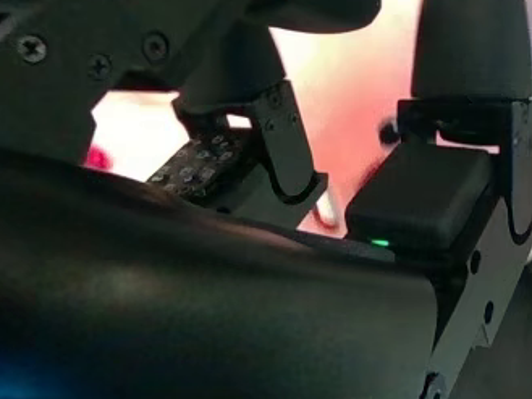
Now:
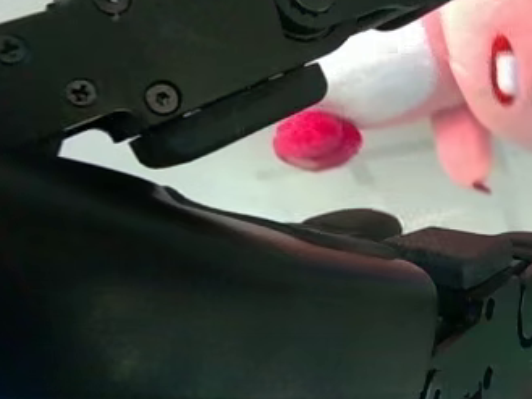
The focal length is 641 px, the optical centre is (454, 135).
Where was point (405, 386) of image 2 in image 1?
on the gripper
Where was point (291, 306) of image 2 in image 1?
on the gripper
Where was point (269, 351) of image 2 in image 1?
on the gripper
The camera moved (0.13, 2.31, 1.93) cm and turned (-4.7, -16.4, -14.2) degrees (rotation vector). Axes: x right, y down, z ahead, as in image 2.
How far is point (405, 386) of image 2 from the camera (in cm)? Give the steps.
Same point in image 1: it moves with the camera, so can't triangulate
Depth by eye: about 8.5 cm
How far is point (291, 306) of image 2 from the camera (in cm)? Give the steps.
Same point in image 1: it moves with the camera, so can't triangulate
Depth by eye: about 7.0 cm
